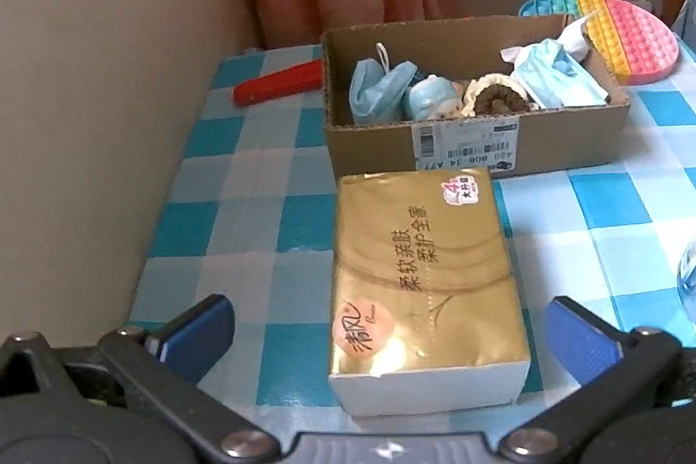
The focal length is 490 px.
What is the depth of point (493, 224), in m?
0.263
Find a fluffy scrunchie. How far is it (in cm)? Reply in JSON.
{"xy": [497, 100], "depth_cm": 37.9}
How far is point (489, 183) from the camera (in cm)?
28.5
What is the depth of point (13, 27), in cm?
19.9
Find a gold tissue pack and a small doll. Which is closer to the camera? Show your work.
Gold tissue pack: at (428, 269), depth: about 24.5 cm
Small doll: at (431, 93), depth: about 37.3 cm
Compare the depths: 24.5 < 37.3
Answer: gold tissue pack
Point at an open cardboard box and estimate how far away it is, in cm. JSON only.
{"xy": [559, 145], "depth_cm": 34.8}
